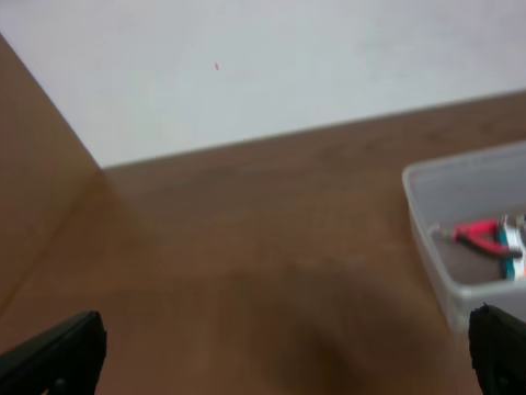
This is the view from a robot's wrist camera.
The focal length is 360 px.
Question: Where does the red-handled pliers seen at column 472, row 235 sit, left or right, with respect to the gripper?
Answer: right

Question: Along the approach axis only, how far from the fingertips to the red-handled pliers seen at column 472, row 235, in millimeters?
Answer: approximately 316 millimetres

